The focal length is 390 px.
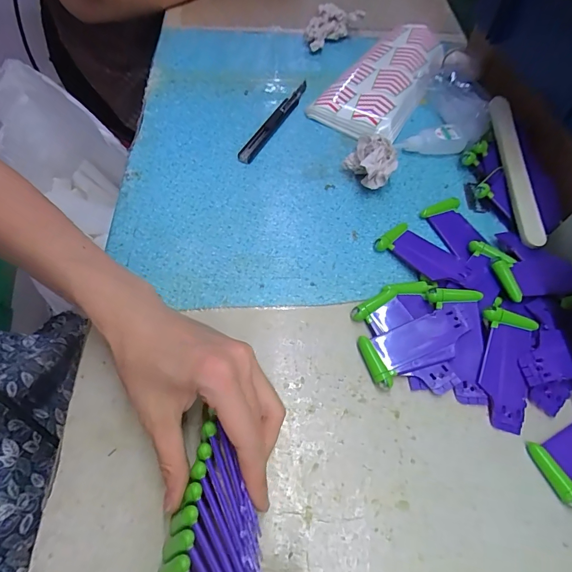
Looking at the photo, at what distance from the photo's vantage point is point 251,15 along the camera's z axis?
64.3cm

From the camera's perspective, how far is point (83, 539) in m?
0.234

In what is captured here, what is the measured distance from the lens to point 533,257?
1.134 ft

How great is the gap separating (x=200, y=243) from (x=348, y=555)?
0.260 meters

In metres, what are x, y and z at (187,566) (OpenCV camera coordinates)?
(-0.051, 0.147, 0.201)

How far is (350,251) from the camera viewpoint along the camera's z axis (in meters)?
0.358

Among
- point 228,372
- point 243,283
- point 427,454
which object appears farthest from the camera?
point 243,283

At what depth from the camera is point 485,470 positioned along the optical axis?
27.1 centimetres

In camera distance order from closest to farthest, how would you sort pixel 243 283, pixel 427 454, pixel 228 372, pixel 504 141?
pixel 228 372 → pixel 427 454 → pixel 243 283 → pixel 504 141

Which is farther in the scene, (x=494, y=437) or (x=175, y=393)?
(x=494, y=437)

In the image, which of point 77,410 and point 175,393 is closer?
point 175,393

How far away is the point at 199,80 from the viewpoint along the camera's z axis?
0.466 meters

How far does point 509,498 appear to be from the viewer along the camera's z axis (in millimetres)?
262

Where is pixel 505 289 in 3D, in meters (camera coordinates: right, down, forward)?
(0.185, 0.003, 0.325)

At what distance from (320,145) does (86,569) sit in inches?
16.12

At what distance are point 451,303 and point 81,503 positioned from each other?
0.985 ft

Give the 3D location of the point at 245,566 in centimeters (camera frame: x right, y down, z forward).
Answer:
(-2.1, 14.9, 20.4)

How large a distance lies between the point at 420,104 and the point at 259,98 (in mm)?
195

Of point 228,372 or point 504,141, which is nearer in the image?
point 228,372

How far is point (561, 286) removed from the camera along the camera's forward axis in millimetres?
330

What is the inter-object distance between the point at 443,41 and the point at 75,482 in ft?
2.203

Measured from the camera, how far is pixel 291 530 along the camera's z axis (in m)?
0.245

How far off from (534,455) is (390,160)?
277 millimetres
